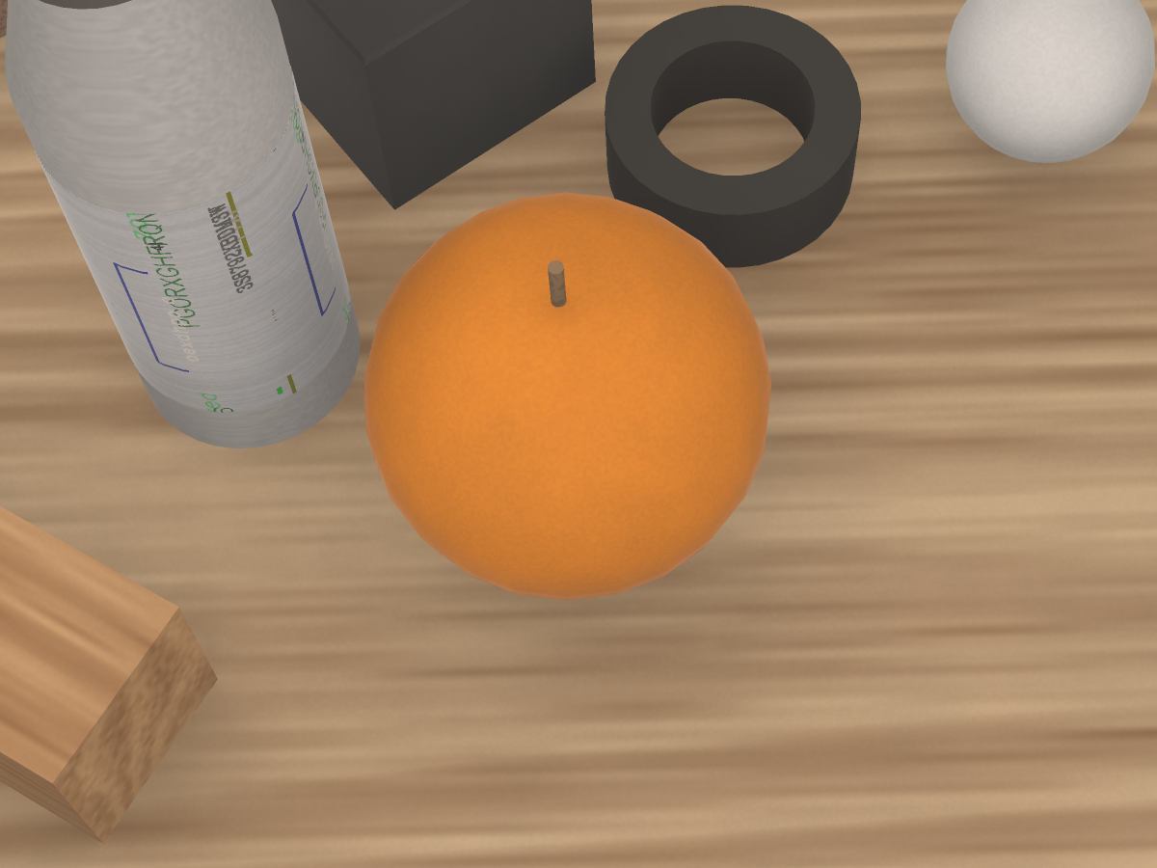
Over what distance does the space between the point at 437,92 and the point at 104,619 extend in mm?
121

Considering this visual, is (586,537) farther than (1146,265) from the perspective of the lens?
No

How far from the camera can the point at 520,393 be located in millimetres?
335

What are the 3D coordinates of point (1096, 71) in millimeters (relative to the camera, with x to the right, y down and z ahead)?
(96, -67, 394)

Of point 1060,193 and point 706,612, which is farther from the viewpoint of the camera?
point 1060,193

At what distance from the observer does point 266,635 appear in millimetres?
385

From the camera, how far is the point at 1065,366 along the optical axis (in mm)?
404

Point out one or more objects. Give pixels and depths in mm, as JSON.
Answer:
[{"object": "ball", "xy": [1050, 73], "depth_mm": 394}]

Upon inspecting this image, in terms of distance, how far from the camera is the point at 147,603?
35.2cm

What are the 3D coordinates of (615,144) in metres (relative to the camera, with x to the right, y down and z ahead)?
(0.007, -0.056, 0.408)

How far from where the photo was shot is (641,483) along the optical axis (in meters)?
0.34

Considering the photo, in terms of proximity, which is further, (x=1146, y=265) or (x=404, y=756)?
(x=1146, y=265)

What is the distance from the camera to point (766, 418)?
35.9 cm

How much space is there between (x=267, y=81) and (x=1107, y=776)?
18.5 cm

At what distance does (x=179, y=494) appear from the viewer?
1.309ft

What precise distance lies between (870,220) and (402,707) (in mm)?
135

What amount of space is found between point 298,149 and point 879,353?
0.408 feet

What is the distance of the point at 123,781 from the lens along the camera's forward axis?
1.195ft
